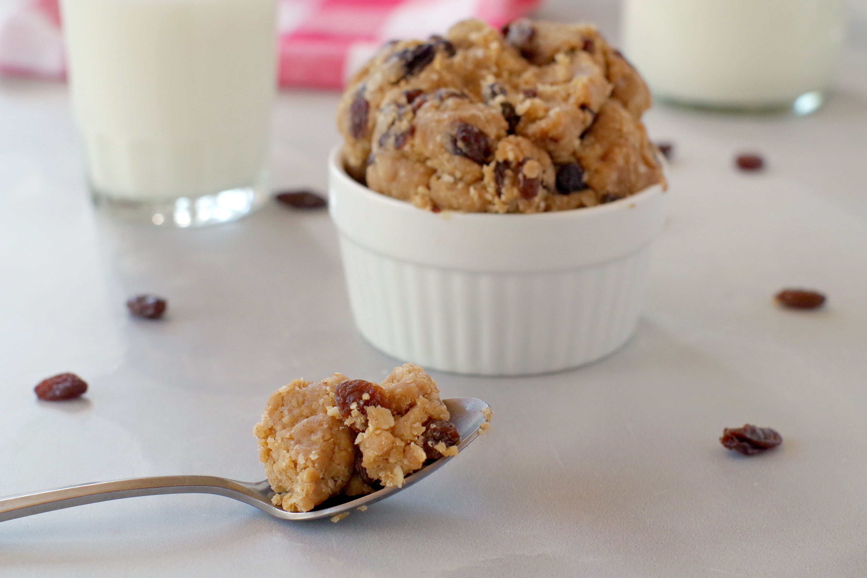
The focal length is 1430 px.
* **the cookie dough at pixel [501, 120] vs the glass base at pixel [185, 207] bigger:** the cookie dough
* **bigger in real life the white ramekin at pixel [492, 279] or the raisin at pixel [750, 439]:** the white ramekin
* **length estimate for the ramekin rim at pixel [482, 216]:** 9 centimetres
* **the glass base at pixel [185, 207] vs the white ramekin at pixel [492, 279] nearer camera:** the white ramekin
